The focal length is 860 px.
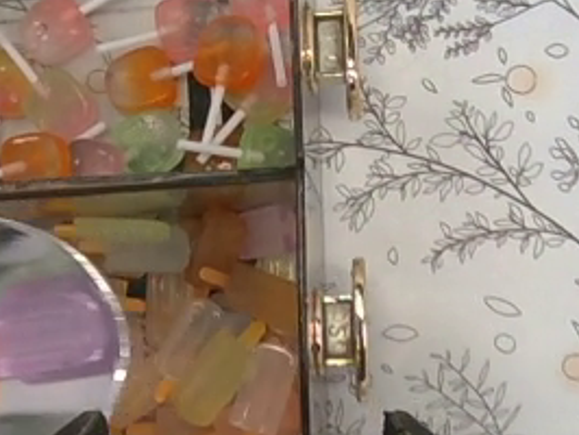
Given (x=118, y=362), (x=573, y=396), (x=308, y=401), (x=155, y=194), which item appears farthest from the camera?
(x=573, y=396)

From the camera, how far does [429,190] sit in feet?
0.890

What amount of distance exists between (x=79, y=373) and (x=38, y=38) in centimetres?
15.8

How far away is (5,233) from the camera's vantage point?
172 millimetres

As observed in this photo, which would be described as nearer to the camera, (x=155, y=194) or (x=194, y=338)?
(x=155, y=194)

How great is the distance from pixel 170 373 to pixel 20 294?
0.329 ft

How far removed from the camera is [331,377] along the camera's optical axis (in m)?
0.266

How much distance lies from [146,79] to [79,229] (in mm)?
53

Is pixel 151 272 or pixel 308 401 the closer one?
pixel 308 401

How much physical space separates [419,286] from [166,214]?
8.1 centimetres

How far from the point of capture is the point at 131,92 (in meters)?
0.277

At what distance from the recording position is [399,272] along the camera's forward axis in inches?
10.58

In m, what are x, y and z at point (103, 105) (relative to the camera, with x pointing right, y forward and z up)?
(-0.060, 0.280, 0.036)

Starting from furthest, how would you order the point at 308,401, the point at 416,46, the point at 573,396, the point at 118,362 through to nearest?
the point at 416,46 → the point at 573,396 → the point at 308,401 → the point at 118,362

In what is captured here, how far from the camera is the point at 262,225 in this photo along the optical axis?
0.254 m

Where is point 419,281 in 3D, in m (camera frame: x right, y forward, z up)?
(0.040, 0.268, -0.020)

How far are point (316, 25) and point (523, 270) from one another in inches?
3.79

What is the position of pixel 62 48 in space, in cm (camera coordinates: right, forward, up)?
(-7.4, 28.3, 5.4)

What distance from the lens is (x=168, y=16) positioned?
0.923 feet

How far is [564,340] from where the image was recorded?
26.0 centimetres

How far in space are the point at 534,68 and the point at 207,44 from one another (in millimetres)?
101

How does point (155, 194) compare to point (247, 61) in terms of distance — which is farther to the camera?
point (247, 61)

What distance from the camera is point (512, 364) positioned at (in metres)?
0.261
